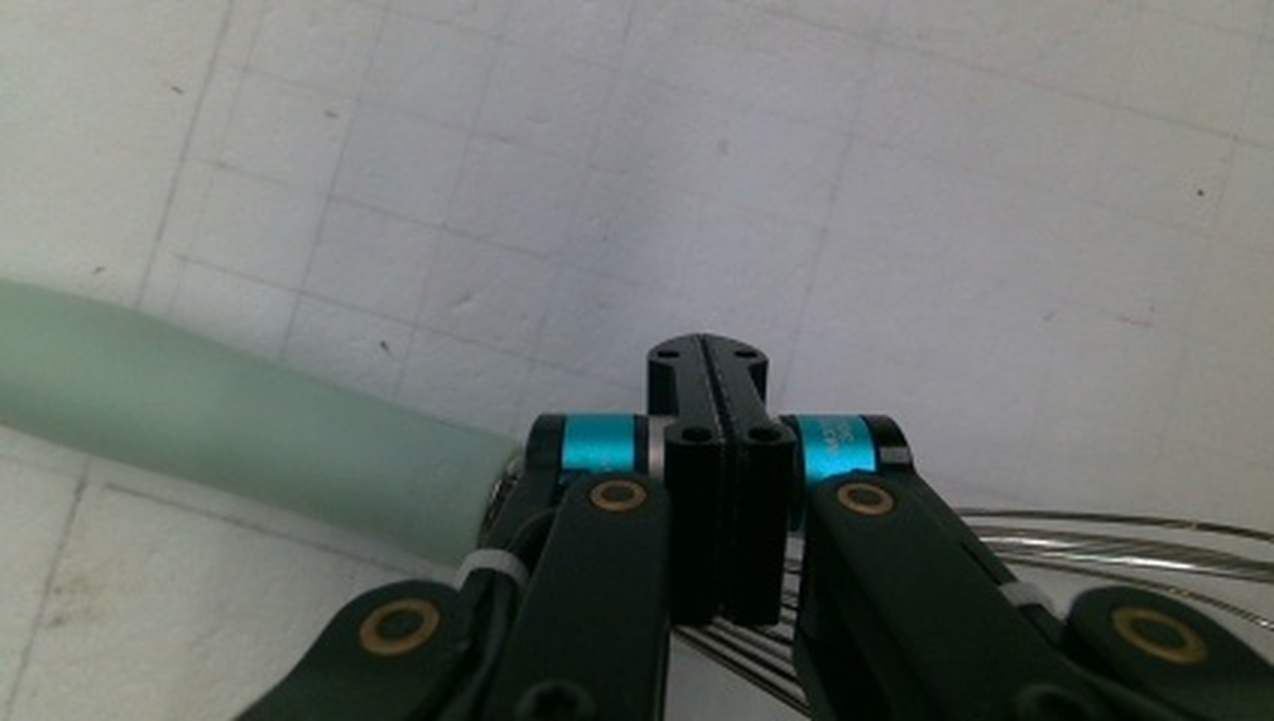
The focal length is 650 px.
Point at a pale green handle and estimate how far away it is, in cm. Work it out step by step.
Pixel: (226, 413)
Endpoints: (218, 487), (258, 361)
Size in pixels = √((258 - 218)² + (487 - 361)²) = 132 px
Real size ≈ 2.4 cm
Distance from the camera = focal length × real size / size in pixels = 650 × 2.4 / 132 = 11.8 cm
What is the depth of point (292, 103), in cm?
12.5
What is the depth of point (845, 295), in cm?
12.2
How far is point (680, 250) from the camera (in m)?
0.123
